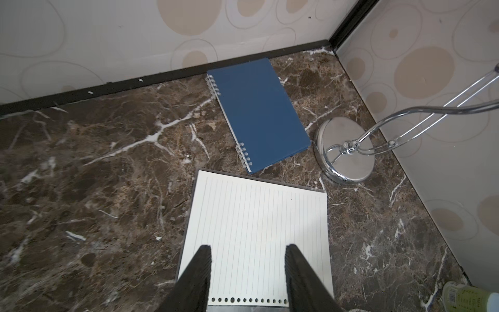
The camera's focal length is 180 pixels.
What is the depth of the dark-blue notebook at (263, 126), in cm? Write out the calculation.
Physical size ≈ 21.2 cm
Edge pixels: (236, 64), (279, 160)
Apparent size = √((279 − 236)² + (160 − 64)²) = 105 px
Distance from the camera = focal length × physical size ÷ apparent size = 180 × 21.2 ÷ 105 = 36.3 cm
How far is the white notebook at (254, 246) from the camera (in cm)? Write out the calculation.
Physical size ≈ 25.8 cm
Edge pixels: (186, 234), (329, 260)
Apparent size = √((329 − 186)² + (260 − 234)²) = 145 px
Distance from the camera = focal length × physical size ÷ apparent size = 180 × 25.8 ÷ 145 = 32.0 cm
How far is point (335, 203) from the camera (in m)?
0.357
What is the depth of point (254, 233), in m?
0.298
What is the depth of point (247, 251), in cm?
28.7
